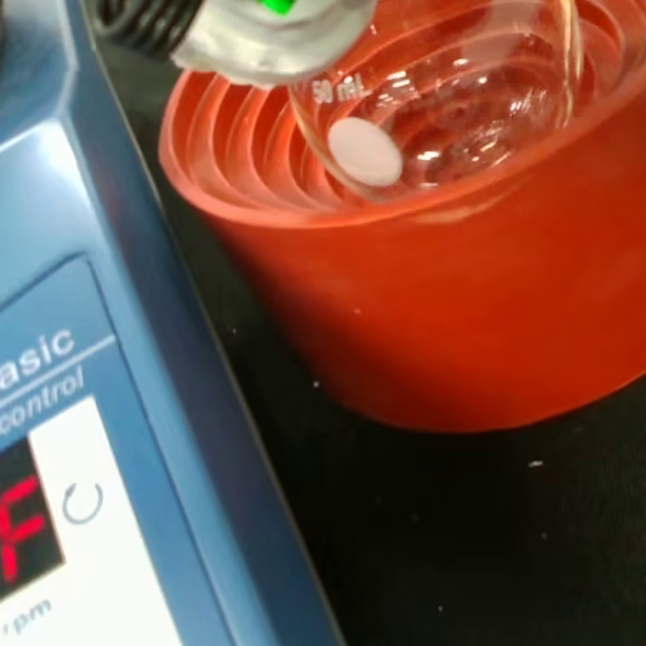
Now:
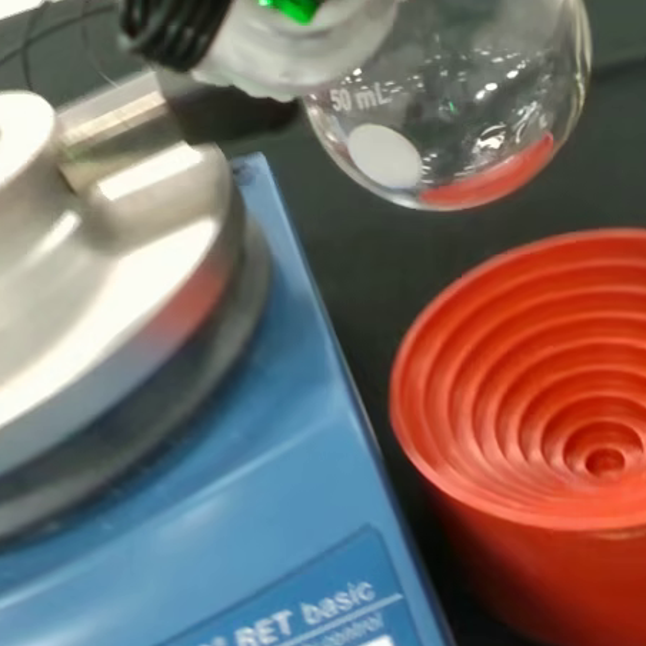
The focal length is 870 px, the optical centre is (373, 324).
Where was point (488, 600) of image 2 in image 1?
[334, 388]
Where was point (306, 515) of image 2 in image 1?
out of view
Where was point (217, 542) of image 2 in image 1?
out of view
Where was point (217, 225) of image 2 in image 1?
out of view
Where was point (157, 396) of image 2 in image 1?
out of view
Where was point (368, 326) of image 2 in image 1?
hidden
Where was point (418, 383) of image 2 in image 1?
[205, 108]
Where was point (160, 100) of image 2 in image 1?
out of view
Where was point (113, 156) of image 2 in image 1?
out of view
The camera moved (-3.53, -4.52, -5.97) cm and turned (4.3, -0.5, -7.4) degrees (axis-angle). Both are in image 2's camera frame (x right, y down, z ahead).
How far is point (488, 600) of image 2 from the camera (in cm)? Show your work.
In image 1: (334, 388)
Lens distortion: small
Without the rotation = (334, 388) rotated by (-4.3, 0.5, 7.4) degrees = (329, 449)
Parallax in x = 329 - 488 = -159 px
Pixels from centre = 329 - 373 = -44 px
Depth = (focal length * move right - pixels from centre * move ahead) / parallax = (870 * (-3.53) - (-44) * (-5.97)) / (-159) = (-3071.1 - 262.68) / (-159) = -3333.78 / (-159) = 21.0 cm
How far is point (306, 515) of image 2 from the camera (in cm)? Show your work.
In image 1: out of view, so can't triangulate
Depth by eye ≈ 17.5 cm
